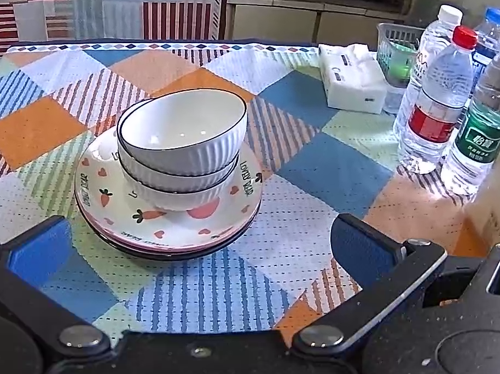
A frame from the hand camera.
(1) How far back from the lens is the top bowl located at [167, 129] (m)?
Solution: 0.409
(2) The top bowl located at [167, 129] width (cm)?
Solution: 11.8
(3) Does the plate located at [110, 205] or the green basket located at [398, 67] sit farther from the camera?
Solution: green basket
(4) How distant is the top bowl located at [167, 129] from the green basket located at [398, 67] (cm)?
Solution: 38.5
